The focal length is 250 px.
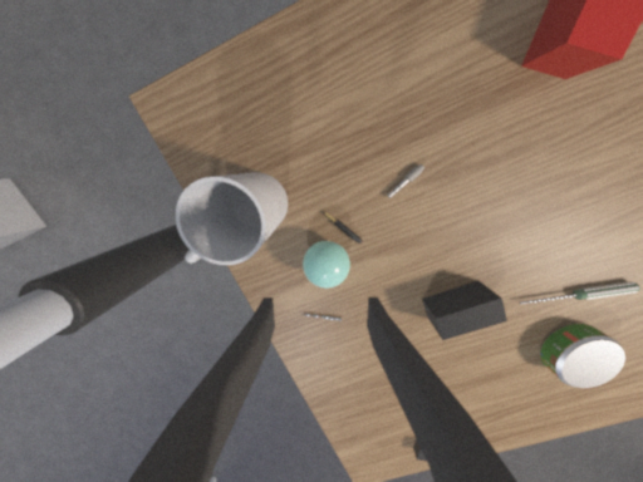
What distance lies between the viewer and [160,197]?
1.238 meters

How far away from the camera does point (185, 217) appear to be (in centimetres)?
20.6

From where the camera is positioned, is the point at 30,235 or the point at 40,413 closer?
the point at 30,235

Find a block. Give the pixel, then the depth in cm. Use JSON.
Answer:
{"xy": [464, 310], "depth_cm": 29.2}

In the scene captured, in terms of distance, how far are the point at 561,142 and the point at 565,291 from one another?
0.648 feet

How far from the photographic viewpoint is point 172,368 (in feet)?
5.119

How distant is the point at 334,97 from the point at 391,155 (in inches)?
3.54

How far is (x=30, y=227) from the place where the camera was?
122.8cm

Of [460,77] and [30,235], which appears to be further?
[30,235]

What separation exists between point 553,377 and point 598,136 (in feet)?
1.128

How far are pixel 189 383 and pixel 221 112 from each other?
185.3cm

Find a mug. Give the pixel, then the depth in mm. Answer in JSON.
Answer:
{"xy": [229, 216], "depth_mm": 292}

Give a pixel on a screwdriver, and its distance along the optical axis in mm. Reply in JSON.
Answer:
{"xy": [597, 291], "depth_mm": 318}

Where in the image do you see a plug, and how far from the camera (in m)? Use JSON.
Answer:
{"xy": [344, 229], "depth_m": 0.306}

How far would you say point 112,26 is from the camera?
1029 millimetres

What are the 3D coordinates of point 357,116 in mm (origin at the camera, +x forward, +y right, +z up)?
(276, 40, 140)

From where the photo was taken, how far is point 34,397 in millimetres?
1664

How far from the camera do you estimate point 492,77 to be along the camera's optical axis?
26.1 cm

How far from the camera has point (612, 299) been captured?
334 mm

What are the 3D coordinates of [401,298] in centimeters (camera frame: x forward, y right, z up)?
(34.2, 11.1, -8.0)

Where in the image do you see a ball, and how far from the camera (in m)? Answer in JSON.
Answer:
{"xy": [325, 264], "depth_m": 0.271}

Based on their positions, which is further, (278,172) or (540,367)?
(540,367)
